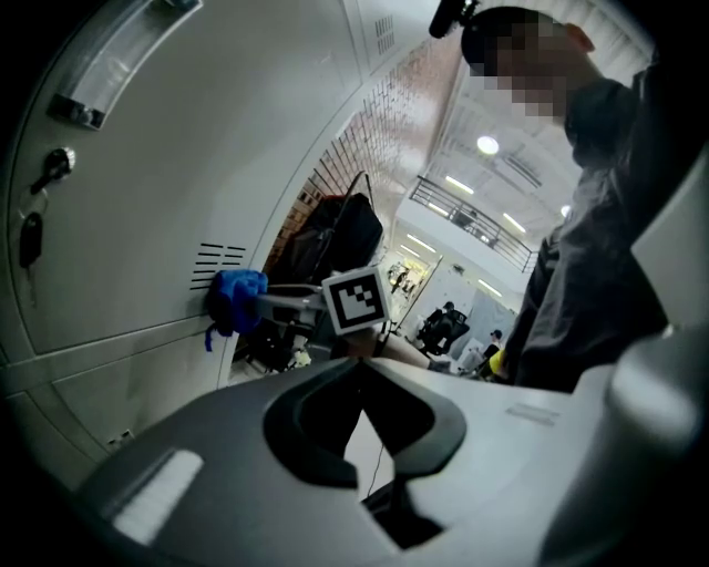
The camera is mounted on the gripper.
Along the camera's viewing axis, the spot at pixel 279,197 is 0.208 meters out.
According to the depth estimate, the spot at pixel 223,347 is 0.249 meters from the camera.
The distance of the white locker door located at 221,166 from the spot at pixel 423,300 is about 3.404 meters.
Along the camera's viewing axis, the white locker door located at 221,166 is 0.112 meters out.
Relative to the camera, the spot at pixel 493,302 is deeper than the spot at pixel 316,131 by 2.943 meters.
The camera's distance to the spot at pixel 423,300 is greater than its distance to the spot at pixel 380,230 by 2.083 meters.
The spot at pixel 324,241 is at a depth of 0.755 meters.
